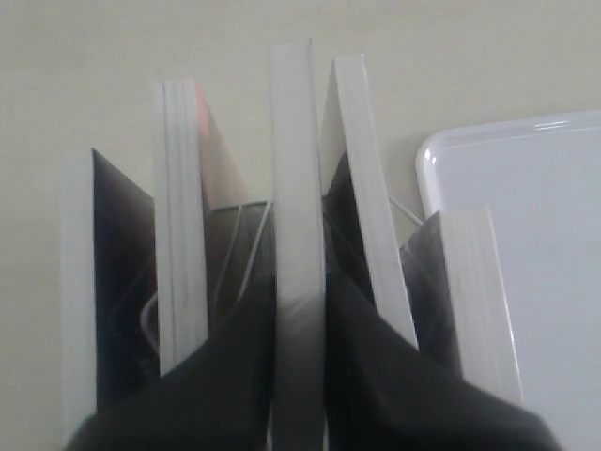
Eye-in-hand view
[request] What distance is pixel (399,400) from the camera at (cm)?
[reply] 6.2 centimeters.
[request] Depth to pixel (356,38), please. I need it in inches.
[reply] 16.8 inches.
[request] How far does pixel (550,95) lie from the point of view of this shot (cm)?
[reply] 40.1 centimeters.
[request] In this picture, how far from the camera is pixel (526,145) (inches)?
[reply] 15.3 inches.
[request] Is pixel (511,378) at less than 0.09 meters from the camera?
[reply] No.
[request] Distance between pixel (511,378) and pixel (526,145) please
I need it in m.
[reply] 0.291 meters.
